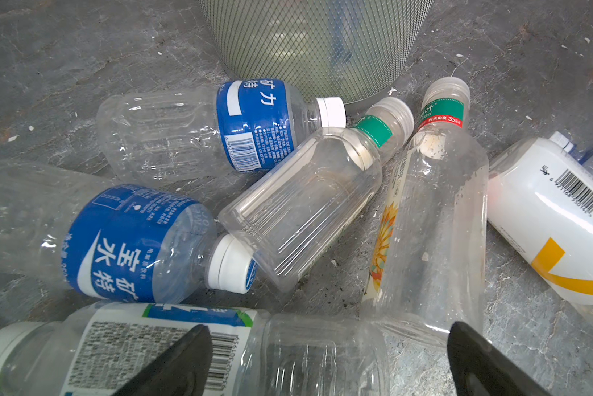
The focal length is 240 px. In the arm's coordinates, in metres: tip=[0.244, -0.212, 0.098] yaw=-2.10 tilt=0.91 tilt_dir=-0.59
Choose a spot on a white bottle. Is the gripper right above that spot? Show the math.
White bottle: at (170, 137)
Going straight down, the gripper lands at: (324, 339)
Offset right in the picture ≈ -0.099 m
Offset up in the picture ≈ 0.109 m
Picture right, in the arm's axes = (cos(yaw), sin(yaw)) = (cos(-2.10), sin(-2.10)) = (-0.505, -0.863)
Picture up, in the arm's axes = (-sin(yaw), cos(yaw)) = (0.863, -0.505)
Move = offset right × picture right + offset up × picture up = -0.099 × (-0.505, -0.863) + 0.109 × (0.863, -0.505) = (0.144, 0.030) m
Target = tip + move = (0.244, -0.212) + (0.144, 0.030) = (0.388, -0.182) m
Length of the move = √(0.144² + 0.030²) = 0.147 m
Lined up (within 0.02 m)? 0.147 ≥ 0.02, so no
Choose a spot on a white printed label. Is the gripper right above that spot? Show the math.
White printed label: at (588, 245)
Going straight down, the gripper lands at: (324, 339)
Offset right in the picture ≈ 0.168 m
Offset up in the picture ≈ 0.046 m
Picture right, in the arm's axes = (cos(yaw), sin(yaw)) = (cos(-2.10), sin(-2.10)) = (-0.505, -0.863)
Picture up, in the arm's axes = (-sin(yaw), cos(yaw)) = (0.863, -0.505)
Move = offset right × picture right + offset up × picture up = 0.168 × (-0.505, -0.863) + 0.046 × (0.863, -0.505) = (-0.045, -0.168) m
Target = tip + move = (0.244, -0.212) + (-0.045, -0.168) = (0.199, -0.380) m
Length of the move = √((-0.045)² + (-0.168)²) = 0.174 m
Lined up (within 0.02 m)? 0.174 ≥ 0.02, so no
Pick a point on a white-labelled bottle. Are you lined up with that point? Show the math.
White-labelled bottle: at (423, 292)
Going straight down, the gripper lands at: (324, 339)
Offset right in the picture ≈ 0.052 m
Offset up in the picture ≈ 0.020 m
Picture right, in the arm's axes = (cos(yaw), sin(yaw)) = (cos(-2.10), sin(-2.10)) = (-0.505, -0.863)
Picture up, in the arm's axes = (-sin(yaw), cos(yaw)) = (0.863, -0.505)
Move = offset right × picture right + offset up × picture up = 0.052 × (-0.505, -0.863) + 0.020 × (0.863, -0.505) = (-0.009, -0.055) m
Target = tip + move = (0.244, -0.212) + (-0.009, -0.055) = (0.235, -0.267) m
Length of the move = √((-0.009)² + (-0.055)²) = 0.056 m
Lined up (within 0.02 m)? 0.056 ≥ 0.02, so no
